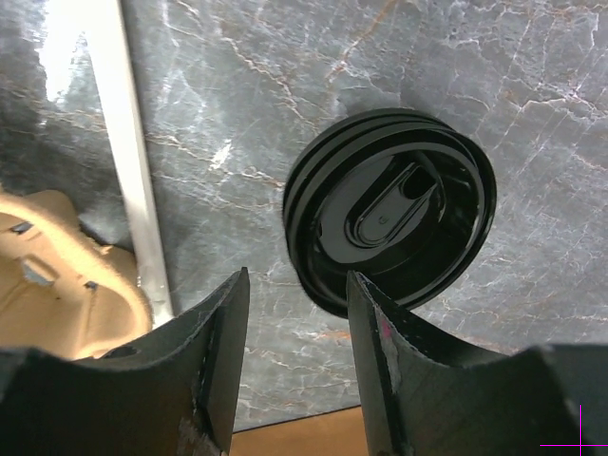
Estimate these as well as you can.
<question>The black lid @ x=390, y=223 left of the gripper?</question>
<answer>no</answer>
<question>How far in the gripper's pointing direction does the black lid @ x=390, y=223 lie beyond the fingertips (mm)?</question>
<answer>around 28 mm</answer>
